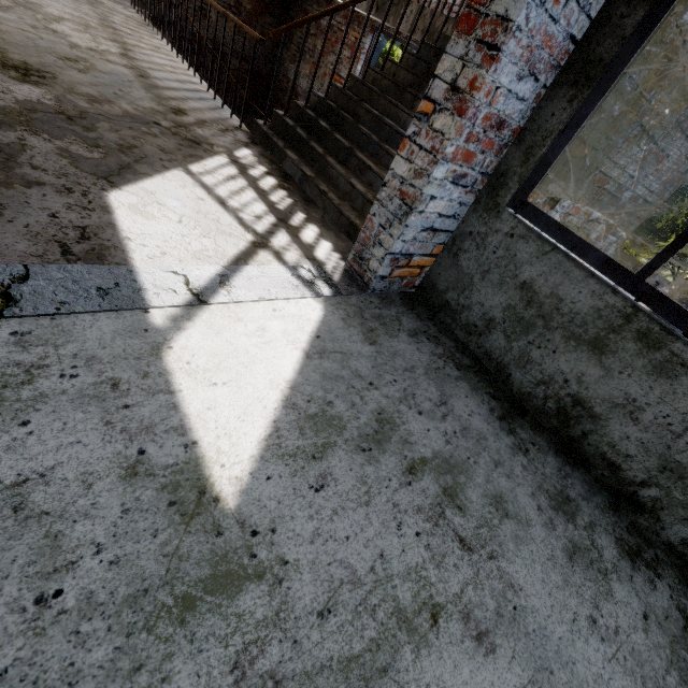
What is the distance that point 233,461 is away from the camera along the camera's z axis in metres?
1.18

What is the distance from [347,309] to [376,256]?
41 cm

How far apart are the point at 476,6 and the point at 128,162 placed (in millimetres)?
2180

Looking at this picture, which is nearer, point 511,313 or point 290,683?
point 290,683

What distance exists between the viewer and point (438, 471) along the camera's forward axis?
59.4 inches

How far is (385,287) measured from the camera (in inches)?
94.7

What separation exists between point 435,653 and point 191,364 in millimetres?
1274

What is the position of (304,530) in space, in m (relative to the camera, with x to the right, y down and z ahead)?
(-0.13, 0.61, 1.12)

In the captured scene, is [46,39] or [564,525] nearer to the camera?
[564,525]

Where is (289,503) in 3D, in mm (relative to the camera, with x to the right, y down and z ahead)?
(-183, 538, 1160)

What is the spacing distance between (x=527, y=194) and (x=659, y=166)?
109 inches

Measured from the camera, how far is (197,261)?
6.06 feet

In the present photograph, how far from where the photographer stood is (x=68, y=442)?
1029 millimetres

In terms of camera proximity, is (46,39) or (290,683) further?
(46,39)

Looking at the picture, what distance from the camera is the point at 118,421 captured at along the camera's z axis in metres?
1.13

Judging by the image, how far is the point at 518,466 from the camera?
1738 millimetres

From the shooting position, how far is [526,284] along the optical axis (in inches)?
80.0

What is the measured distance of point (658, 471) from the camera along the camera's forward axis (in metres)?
1.69

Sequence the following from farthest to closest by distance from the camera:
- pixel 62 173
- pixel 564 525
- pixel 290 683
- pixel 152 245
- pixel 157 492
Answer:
pixel 62 173
pixel 152 245
pixel 564 525
pixel 157 492
pixel 290 683

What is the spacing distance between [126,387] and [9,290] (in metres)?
0.60

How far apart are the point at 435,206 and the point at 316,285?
853mm

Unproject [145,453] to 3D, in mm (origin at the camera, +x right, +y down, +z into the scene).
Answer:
(-630, 347, 1093)

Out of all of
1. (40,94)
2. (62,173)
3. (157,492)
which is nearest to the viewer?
(157,492)
